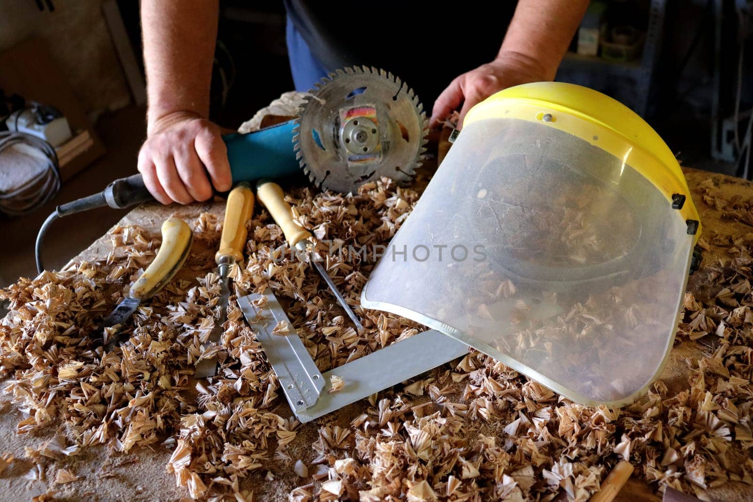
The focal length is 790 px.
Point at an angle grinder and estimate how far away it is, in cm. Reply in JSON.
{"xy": [312, 144], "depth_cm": 79.4}
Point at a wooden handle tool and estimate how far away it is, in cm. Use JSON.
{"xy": [225, 259], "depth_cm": 75.3}
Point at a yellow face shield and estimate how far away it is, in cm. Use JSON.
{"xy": [551, 242], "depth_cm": 61.7}
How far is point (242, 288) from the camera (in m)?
0.728
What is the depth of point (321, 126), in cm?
78.6
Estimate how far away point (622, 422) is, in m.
0.622
